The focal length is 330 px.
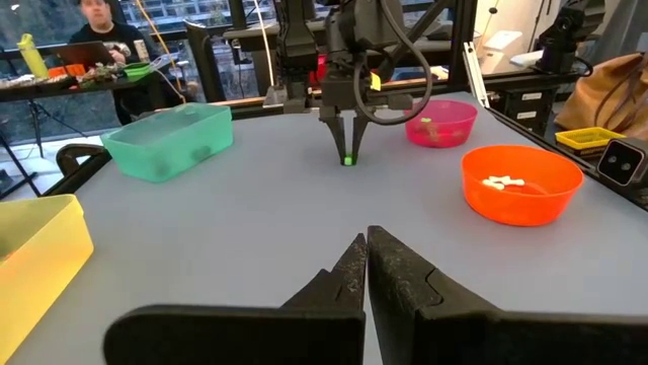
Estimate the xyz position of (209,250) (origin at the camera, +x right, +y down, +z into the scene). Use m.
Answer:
(-0.128, 0.071, 0.355)

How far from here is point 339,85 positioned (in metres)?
0.401

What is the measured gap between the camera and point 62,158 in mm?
575

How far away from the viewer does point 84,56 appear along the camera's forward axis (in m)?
2.084

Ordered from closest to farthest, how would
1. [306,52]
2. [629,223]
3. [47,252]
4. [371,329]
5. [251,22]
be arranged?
[371,329], [47,252], [629,223], [306,52], [251,22]

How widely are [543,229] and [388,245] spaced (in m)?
0.323

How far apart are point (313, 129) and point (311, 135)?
0.094 ft

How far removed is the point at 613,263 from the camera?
28.9cm

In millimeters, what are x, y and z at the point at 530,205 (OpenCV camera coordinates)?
(199, 19, 319)

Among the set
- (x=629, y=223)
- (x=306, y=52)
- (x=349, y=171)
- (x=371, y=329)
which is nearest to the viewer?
(x=371, y=329)

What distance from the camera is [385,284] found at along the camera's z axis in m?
0.078

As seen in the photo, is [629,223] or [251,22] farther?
[251,22]

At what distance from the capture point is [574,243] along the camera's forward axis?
1.029 ft

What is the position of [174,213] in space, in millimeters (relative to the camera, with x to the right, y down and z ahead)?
(-199, 36, 426)

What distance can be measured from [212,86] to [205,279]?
7.018 feet

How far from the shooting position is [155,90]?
2.113m

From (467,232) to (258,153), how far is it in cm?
36.1

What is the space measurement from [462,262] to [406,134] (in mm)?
312

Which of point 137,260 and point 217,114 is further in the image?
point 217,114

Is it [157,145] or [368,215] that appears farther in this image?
[157,145]

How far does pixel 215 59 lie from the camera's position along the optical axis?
2.285 m

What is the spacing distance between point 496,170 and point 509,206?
0.098m

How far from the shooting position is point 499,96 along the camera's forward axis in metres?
0.770
